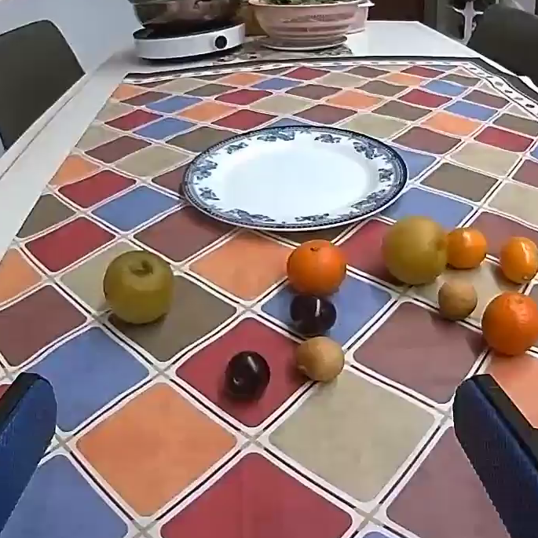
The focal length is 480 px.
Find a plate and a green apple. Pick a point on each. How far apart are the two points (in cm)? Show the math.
Plate: pixel (288, 177), depth ≈ 47.7 cm
Green apple: pixel (140, 279), depth ≈ 30.0 cm
Offset in the image plane ≈ 13.8 cm
Depth offset = 47.7 − 30.0 = 17.7 cm
Total distance = √(offset in the image plane² + depth offset²) = √(13.8² + 17.7²) = 22.4 cm
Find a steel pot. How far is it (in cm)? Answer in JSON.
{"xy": [196, 6], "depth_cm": 88.1}
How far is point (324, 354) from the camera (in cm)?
26.0
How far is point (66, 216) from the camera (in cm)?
45.4
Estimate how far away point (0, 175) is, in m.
0.56
